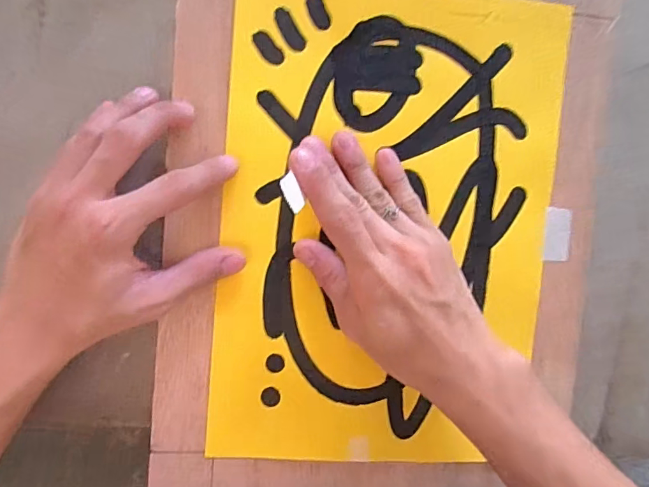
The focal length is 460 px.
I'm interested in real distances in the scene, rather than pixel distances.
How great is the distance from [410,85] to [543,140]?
9.6 cm

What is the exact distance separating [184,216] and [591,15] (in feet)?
0.950

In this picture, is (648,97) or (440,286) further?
(648,97)

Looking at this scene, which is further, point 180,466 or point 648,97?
point 648,97

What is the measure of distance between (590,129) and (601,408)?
7.62 inches

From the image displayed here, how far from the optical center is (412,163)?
292mm

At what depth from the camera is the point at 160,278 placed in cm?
24.0

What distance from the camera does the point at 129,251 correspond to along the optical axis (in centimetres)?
22.7

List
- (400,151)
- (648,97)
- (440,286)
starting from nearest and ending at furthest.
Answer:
(440,286) < (400,151) < (648,97)

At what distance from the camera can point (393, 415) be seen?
30.2cm

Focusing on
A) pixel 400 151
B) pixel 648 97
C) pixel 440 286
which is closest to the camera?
pixel 440 286

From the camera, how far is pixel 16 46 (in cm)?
24.1

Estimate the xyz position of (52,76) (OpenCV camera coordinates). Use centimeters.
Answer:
(-15.6, -9.5, 24.6)

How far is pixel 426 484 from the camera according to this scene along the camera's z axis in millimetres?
315

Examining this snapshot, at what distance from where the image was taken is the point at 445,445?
1.026 feet

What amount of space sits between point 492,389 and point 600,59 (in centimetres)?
22.5

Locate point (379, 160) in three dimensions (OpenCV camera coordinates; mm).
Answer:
(32, -50, 278)

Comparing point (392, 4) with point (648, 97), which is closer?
point (392, 4)

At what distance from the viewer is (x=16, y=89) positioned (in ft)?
0.794

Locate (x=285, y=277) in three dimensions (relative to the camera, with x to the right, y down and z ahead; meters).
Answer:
(-0.025, 0.021, 0.282)

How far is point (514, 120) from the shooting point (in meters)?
0.303

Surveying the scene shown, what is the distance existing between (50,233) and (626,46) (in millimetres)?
368

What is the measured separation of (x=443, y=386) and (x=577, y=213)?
0.156 m
